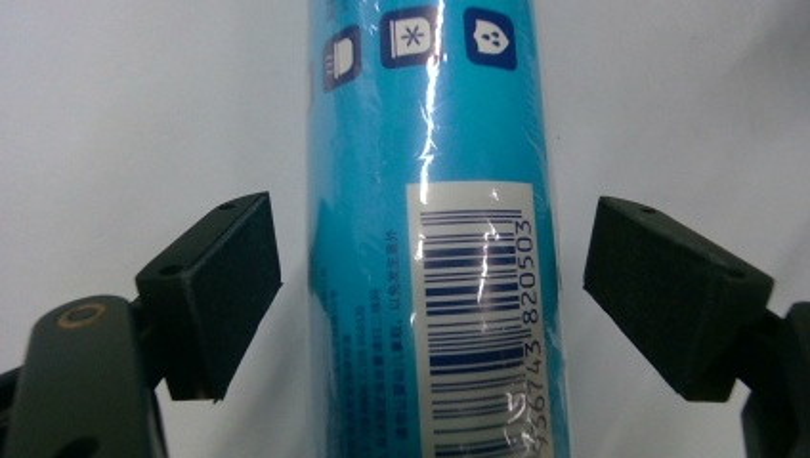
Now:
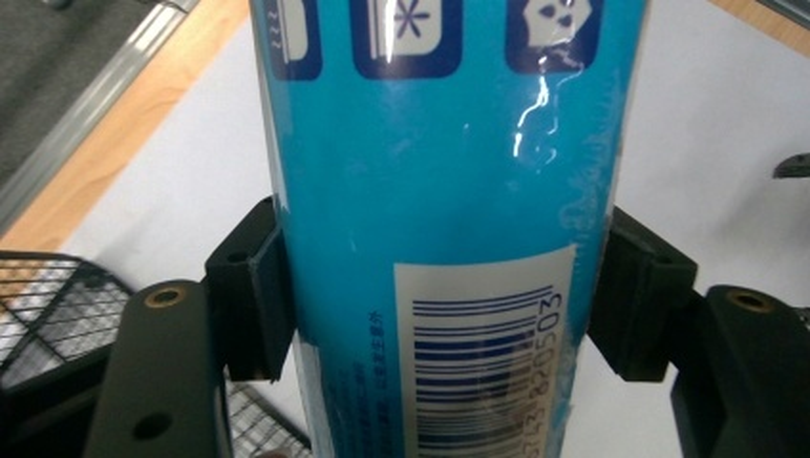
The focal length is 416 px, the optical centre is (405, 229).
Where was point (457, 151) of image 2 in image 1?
moved
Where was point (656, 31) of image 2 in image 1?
out of view
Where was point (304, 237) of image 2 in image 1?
moved
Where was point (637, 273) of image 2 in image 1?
on the gripper
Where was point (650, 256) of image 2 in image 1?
on the gripper
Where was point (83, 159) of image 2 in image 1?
out of view
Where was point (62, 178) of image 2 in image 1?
out of view
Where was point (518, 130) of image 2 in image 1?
moved
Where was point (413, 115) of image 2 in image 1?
moved
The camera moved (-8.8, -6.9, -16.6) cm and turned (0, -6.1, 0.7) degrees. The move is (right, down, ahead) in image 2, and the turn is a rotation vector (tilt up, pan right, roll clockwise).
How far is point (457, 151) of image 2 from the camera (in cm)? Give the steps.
In image 1: it moved, so can't triangulate
Depth by eye ≈ 5.8 cm
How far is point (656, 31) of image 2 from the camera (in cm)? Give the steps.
In image 1: out of view, so can't triangulate
Depth by eye ≈ 32.0 cm
